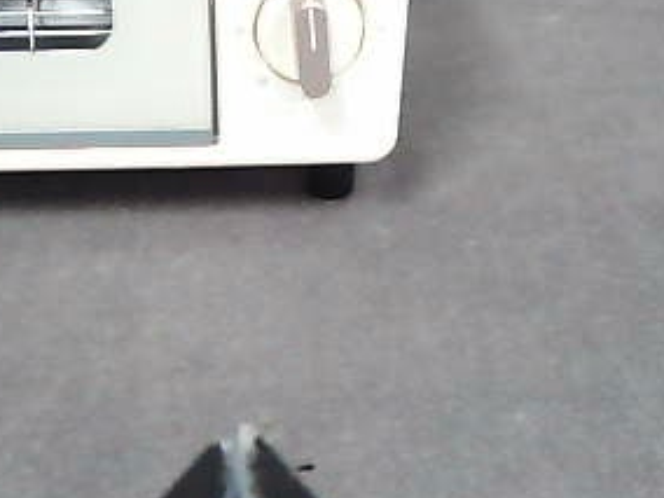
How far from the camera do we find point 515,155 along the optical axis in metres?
0.442

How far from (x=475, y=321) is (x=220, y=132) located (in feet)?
0.357

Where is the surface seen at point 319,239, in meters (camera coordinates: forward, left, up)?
(0.382, 0.005, 0.003)

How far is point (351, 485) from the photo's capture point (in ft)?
0.928

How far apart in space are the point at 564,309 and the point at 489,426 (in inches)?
2.58

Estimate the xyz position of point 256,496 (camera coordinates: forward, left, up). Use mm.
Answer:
(111, 8, -26)

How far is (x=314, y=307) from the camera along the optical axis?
1.142 feet

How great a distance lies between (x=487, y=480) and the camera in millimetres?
287

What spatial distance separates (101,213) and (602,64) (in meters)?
0.264

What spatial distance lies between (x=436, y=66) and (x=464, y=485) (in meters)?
0.278

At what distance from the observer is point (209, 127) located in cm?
36.9

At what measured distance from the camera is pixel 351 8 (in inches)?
13.66

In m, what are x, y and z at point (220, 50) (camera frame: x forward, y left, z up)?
(0.349, 0.037, 0.066)

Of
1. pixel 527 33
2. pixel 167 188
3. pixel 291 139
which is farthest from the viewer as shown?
pixel 527 33

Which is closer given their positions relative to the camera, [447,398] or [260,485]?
[260,485]

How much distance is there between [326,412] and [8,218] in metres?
0.155

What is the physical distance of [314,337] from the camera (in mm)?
335

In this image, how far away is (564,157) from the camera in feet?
1.450

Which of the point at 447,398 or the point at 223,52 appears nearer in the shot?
the point at 447,398

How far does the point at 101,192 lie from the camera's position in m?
0.403

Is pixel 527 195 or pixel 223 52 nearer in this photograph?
pixel 223 52

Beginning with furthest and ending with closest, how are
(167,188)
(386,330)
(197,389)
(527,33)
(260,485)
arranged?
(527,33), (167,188), (386,330), (197,389), (260,485)

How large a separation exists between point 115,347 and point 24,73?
0.331ft
